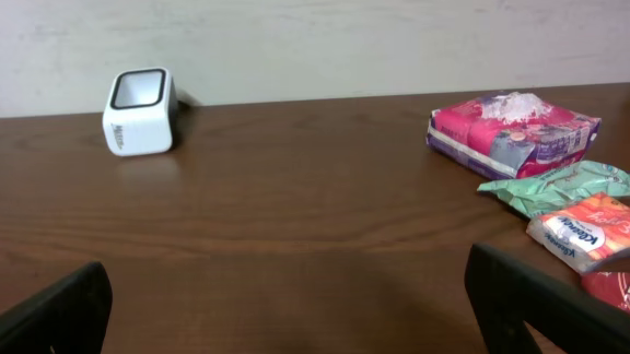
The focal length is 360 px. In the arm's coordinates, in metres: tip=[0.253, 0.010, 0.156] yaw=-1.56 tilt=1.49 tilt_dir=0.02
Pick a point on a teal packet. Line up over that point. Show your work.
Teal packet: at (544, 193)
Spot straight below the gripper: below the image
Offset right in the image ≈ 0.232 m
Offset up in the image ≈ 0.197 m
Image right, in the arm's axes = (cos(yaw), sin(yaw)) = (cos(-1.56), sin(-1.56)) = (0.011, -1.000)
Image up, in the arm's axes = (-sin(yaw), cos(yaw)) = (1.000, 0.011)
Move = offset right × image right + offset up × image up = 0.232 × (0.011, -1.000) + 0.197 × (1.000, 0.011) = (0.200, -0.230) m
Target = tip + move = (0.253, 0.010) + (0.200, -0.230) = (0.453, -0.220) m
Length of the move = √(0.200² + (-0.230)²) = 0.305 m
Lined up to begin with (within 0.02 m)? 0.305 ≥ 0.02, so no
